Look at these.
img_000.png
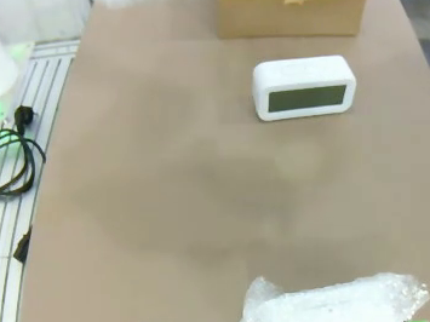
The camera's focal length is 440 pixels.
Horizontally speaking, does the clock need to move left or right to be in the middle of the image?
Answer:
Left
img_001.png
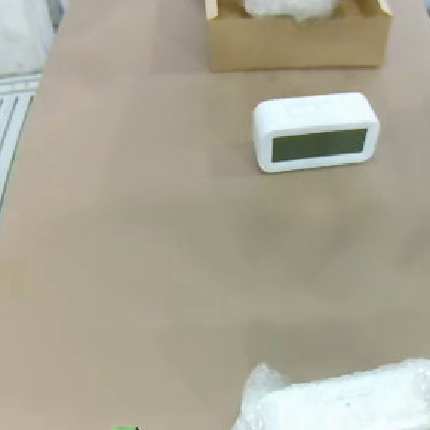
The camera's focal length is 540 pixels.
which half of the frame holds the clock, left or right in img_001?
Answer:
Right
